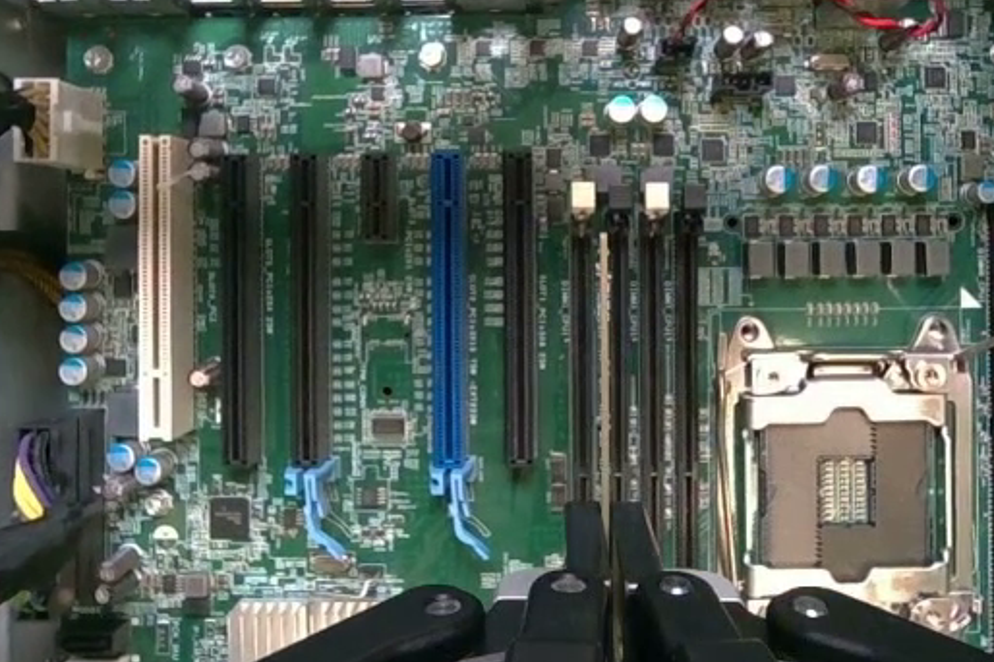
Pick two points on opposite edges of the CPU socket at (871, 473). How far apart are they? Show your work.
Real size ≈ 7.2 cm
Edges: (734, 478), (974, 471)
Size in the image = √((974 − 734)² + (478 − 471)²) = 240 px
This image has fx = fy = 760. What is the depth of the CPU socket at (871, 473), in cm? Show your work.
Distance = focal length × real size / size in the image = 760 × 7.2 / 240 = 22.8 cm
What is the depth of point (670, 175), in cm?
22.4
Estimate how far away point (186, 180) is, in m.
0.220
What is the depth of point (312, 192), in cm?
22.0
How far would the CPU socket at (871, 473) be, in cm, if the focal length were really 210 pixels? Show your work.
Distance = focal length × real size / size in the image = 210 × 7.2 / 240 = 6.3 cm
